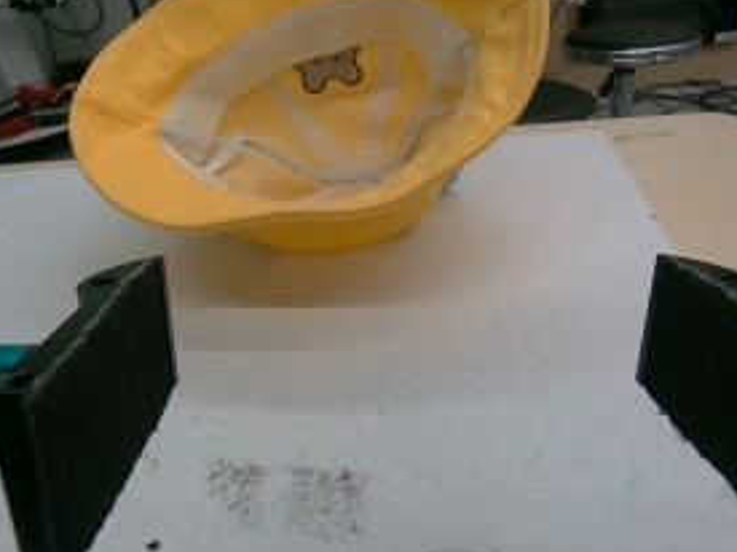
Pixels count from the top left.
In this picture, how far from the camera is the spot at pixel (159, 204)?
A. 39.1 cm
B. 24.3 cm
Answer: B
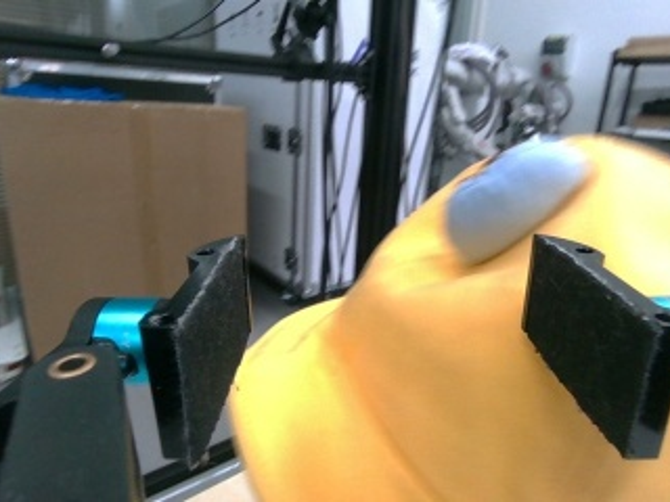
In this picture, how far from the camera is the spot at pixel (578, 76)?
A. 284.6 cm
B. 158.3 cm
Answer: A
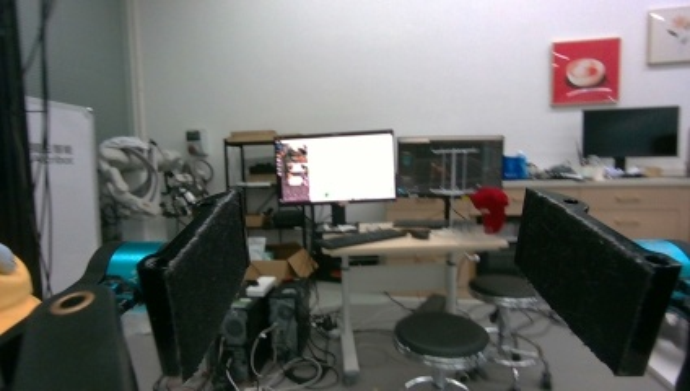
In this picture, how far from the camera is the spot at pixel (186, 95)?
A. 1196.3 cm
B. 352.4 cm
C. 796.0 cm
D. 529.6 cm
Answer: B
